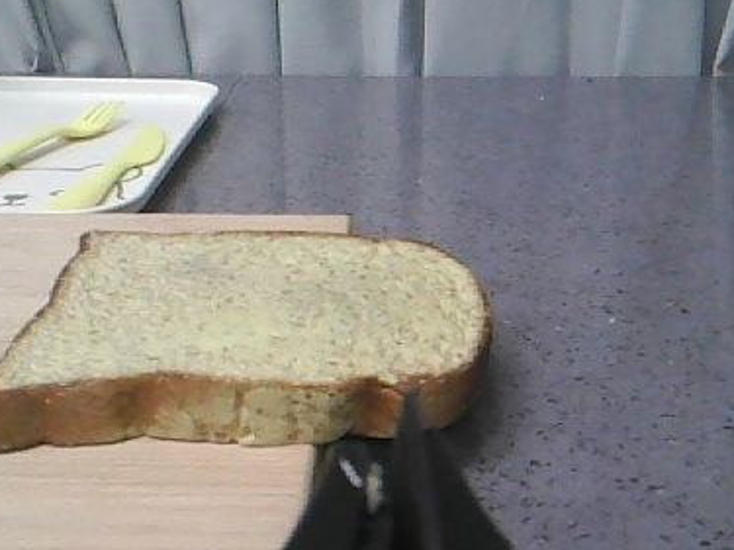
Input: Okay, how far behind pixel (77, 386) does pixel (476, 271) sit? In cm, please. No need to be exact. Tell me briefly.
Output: by 15cm
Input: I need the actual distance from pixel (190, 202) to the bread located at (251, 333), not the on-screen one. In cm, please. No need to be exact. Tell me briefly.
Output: They're about 21cm apart.
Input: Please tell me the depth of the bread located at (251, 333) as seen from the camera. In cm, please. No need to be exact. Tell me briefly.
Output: The depth is 30cm.
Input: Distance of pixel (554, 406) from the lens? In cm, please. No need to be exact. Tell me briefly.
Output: 32cm or so.
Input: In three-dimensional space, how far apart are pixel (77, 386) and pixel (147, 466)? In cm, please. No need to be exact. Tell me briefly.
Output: About 3cm.
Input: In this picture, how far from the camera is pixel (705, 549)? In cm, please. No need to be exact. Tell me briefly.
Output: 25cm.
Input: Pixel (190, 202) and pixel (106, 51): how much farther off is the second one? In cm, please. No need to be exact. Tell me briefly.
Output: 27cm behind.
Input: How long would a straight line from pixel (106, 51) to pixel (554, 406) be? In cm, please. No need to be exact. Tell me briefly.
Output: That's roughly 56cm.
